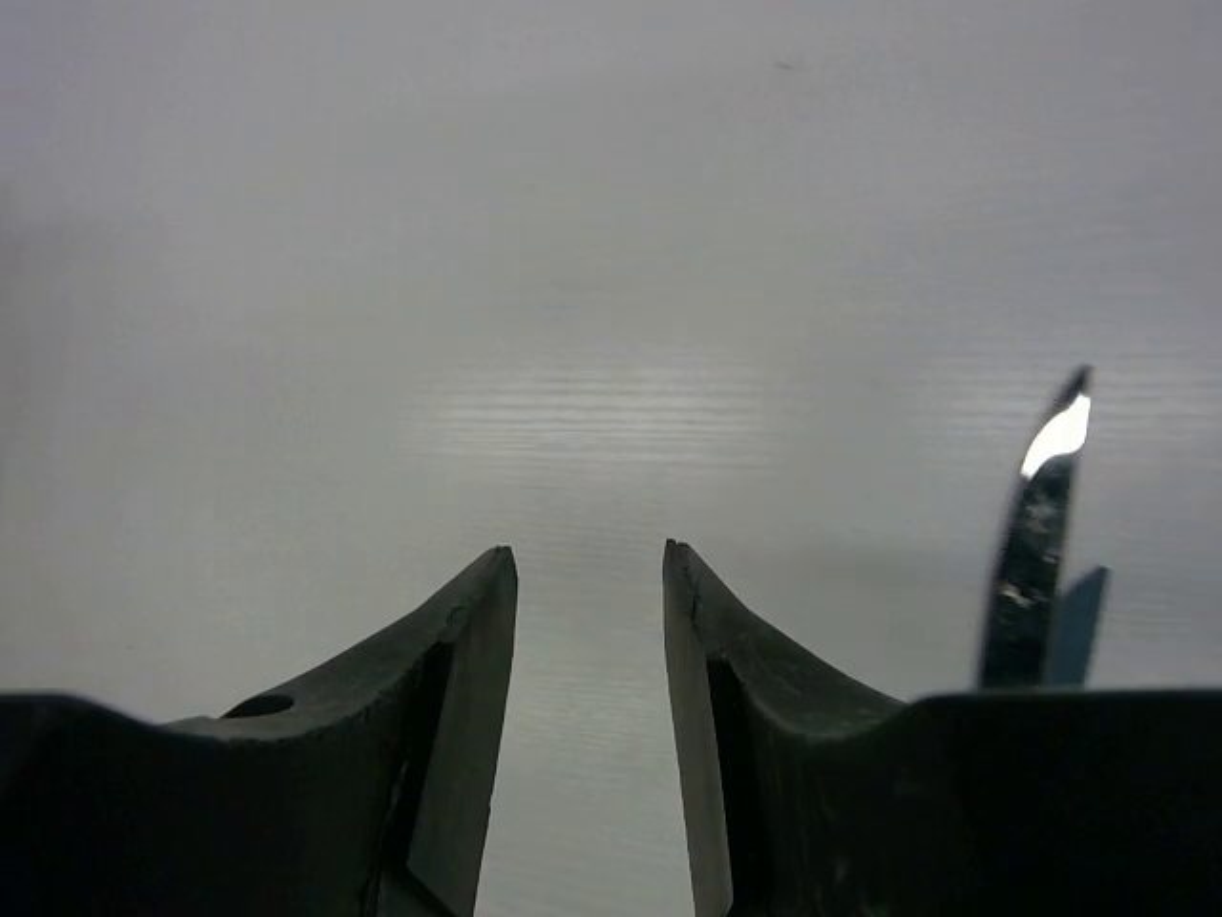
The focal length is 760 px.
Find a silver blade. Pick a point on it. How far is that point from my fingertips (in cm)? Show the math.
Where the fingertips would meet: pixel (588, 561), depth ≈ 14.9 cm
Silver blade: pixel (1033, 543), depth ≈ 21.8 cm
Forward = object depth − fingertip depth = 21.8 − 14.9 = 6.9 cm
Right of the fingertips ≈ 12.7 cm
Down from the fingertips ≈ 0.4 cm
Straight-line distance = √(forward² + right² + down²) = √(6.9² + 12.7² + 0.4²) = 14.5 cm
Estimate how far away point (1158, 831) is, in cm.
3.0
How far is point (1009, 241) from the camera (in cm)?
21.8
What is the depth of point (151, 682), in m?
0.312
